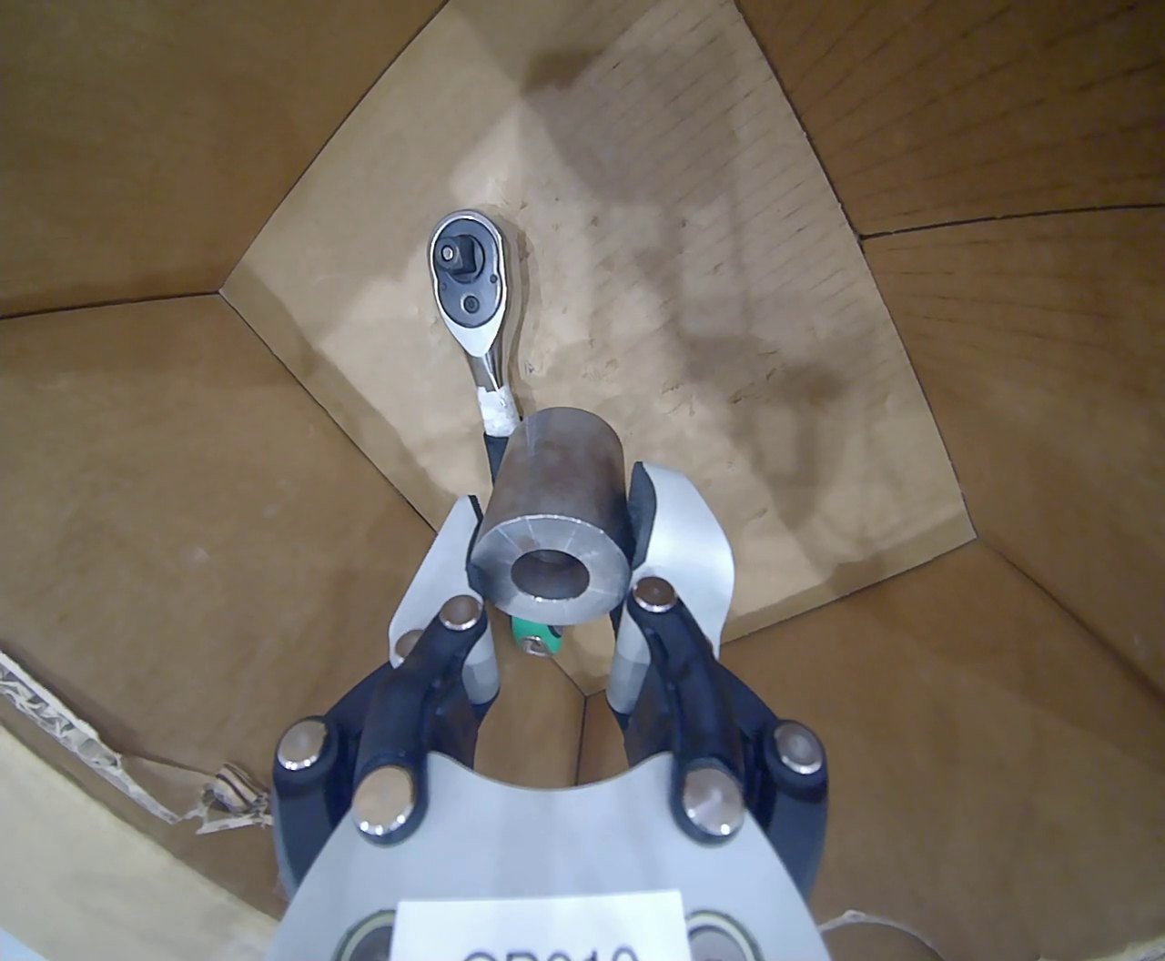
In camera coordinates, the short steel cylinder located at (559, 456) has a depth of 11.1 centimeters.
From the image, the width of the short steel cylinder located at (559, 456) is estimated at 3.5 centimeters.
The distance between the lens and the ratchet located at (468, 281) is 15.4 centimeters.
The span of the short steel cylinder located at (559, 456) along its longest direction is 5.8 centimeters.
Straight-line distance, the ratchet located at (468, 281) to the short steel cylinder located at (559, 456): 8.3 centimeters.
